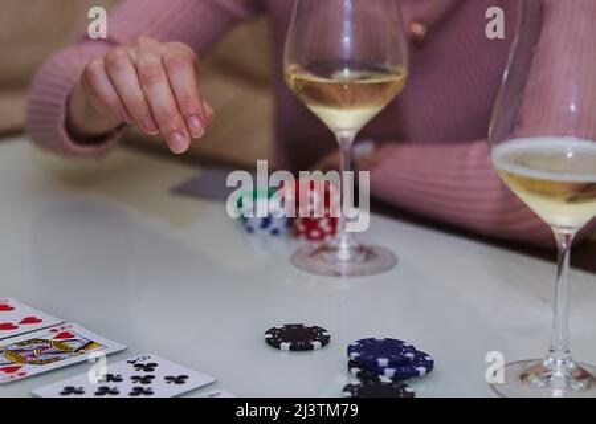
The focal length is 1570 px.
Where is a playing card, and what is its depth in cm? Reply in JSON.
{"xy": [131, 380], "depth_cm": 85.8}
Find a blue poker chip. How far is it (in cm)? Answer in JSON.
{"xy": [407, 369], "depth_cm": 87.0}
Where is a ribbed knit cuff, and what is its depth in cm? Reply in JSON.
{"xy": [57, 101], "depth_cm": 124.4}
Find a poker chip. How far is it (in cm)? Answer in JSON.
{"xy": [378, 390], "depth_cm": 85.2}
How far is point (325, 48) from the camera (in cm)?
104.5
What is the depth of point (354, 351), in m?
0.89
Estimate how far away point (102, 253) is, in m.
1.08
